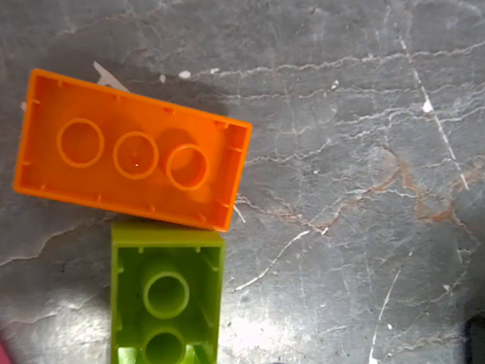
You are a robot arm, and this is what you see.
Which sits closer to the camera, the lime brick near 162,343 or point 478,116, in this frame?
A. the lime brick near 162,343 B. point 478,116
A. the lime brick near 162,343
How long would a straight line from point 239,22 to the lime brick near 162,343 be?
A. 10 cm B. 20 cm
A. 10 cm
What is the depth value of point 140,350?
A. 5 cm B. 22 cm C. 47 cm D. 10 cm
D. 10 cm
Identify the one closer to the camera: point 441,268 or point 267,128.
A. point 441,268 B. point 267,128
B. point 267,128
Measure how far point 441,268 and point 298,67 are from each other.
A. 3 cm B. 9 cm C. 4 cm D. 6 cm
B. 9 cm
